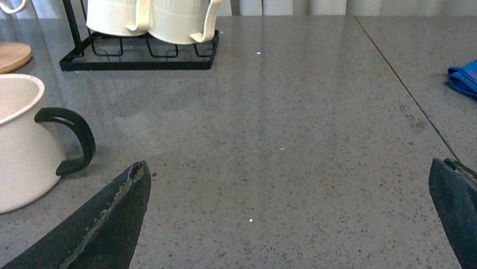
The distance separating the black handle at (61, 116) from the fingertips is 24 cm.
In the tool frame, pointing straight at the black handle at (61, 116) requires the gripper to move down.
